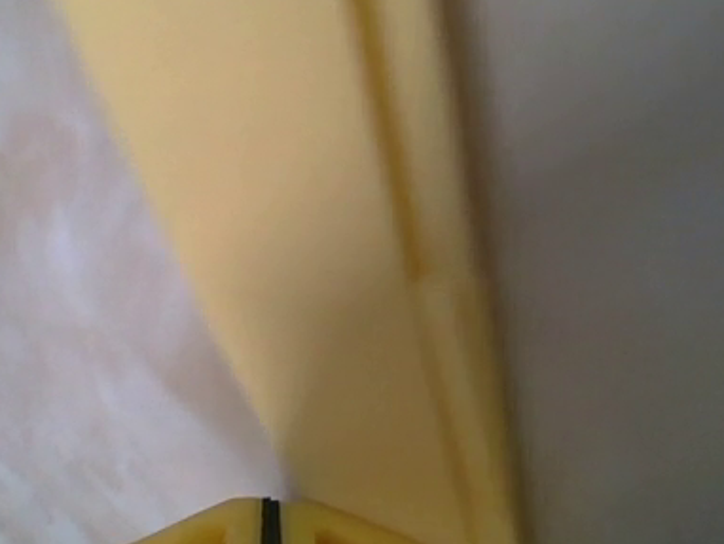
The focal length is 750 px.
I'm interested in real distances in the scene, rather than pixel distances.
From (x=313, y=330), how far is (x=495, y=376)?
20 mm

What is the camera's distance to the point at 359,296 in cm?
7.4

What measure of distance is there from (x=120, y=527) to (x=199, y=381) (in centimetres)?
5.0

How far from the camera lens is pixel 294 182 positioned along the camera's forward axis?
0.074 meters

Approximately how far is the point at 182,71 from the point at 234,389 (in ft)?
0.136

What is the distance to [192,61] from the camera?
7.8 centimetres

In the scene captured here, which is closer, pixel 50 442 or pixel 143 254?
pixel 143 254

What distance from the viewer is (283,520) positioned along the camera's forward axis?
3.26 inches

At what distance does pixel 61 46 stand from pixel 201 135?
0.108 ft

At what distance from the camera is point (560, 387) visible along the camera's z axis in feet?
0.217

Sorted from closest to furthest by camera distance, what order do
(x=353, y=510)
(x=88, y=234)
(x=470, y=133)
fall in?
(x=470, y=133)
(x=353, y=510)
(x=88, y=234)

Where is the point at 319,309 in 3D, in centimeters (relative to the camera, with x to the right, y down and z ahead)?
(-0.5, 0.4, 7.8)

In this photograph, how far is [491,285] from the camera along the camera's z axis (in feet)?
0.220

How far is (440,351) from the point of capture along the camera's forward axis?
0.071 m

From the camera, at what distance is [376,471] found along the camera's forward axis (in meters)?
0.081

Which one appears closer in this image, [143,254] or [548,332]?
[548,332]

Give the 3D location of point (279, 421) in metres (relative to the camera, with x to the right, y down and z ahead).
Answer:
(-0.010, 0.018, 0.089)

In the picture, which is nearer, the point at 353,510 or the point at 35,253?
the point at 353,510

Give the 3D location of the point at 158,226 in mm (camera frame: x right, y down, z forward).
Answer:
(-27, -6, 96)

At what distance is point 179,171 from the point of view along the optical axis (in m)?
0.086

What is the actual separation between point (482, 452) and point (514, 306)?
0.015m

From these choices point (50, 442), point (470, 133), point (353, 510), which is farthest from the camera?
point (50, 442)

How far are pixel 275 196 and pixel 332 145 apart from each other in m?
0.010
